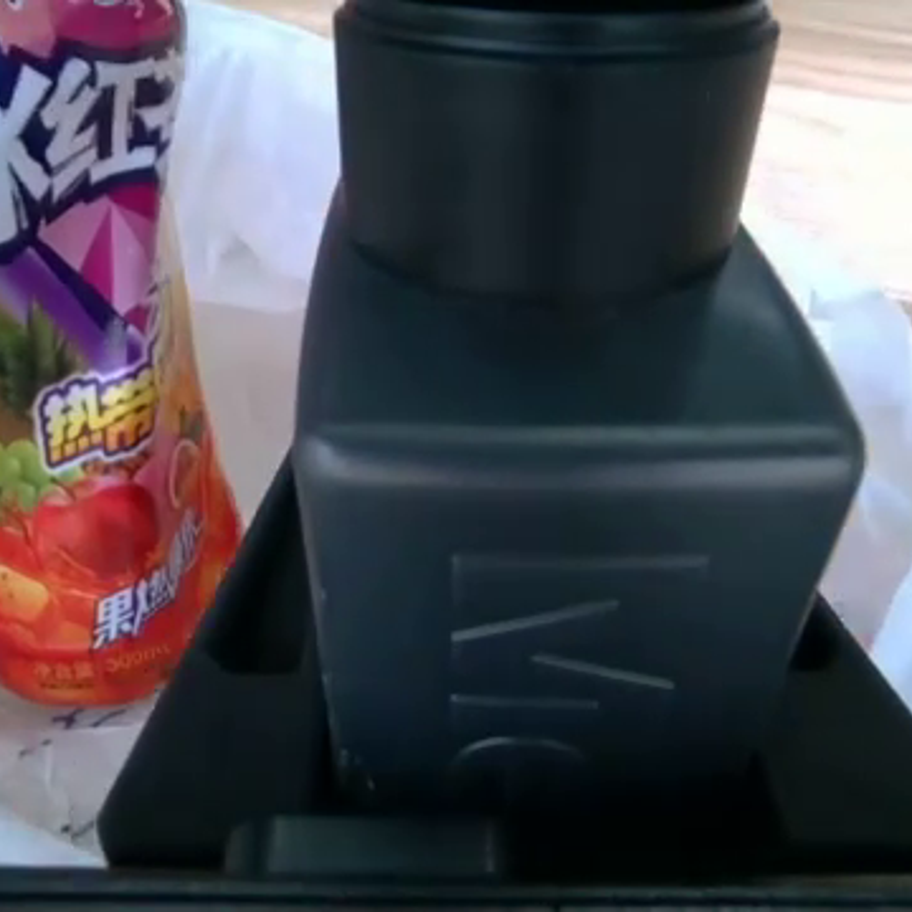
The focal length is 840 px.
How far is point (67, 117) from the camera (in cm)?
12.4
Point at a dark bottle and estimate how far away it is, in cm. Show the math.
Pixel: (581, 454)
Edge pixels: (300, 407), (847, 407)
Size in the image = 847 - 300 = 547 px
Actual size ≈ 3.7 cm
Depth = focal length * actual size / size in the image = 840 * 3.7 / 547 = 5.7 cm
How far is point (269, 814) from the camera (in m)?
0.067
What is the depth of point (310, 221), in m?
0.265
